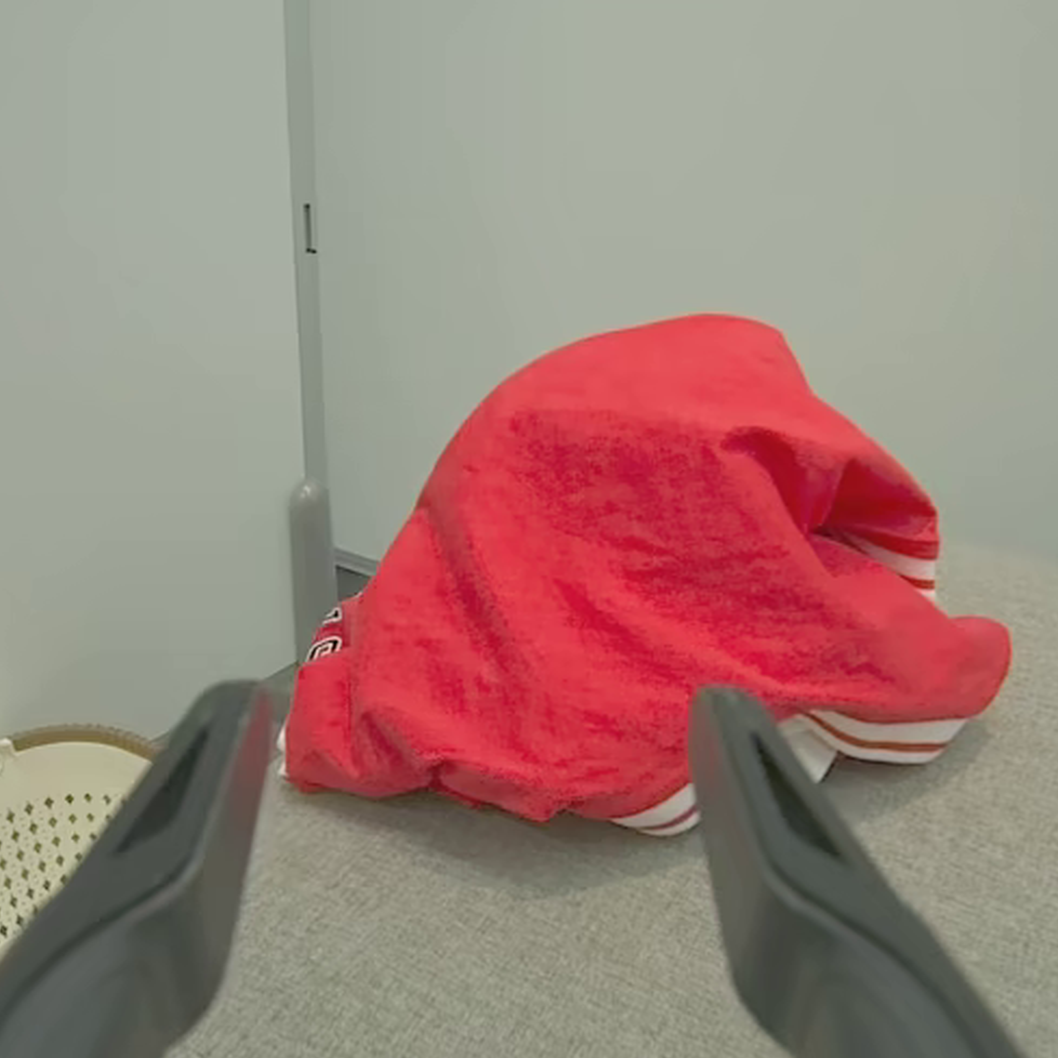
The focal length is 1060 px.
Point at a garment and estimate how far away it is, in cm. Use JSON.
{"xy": [671, 531], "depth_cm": 30.7}
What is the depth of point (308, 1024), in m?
0.272
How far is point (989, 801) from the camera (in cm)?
32.8
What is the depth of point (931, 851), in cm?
30.9
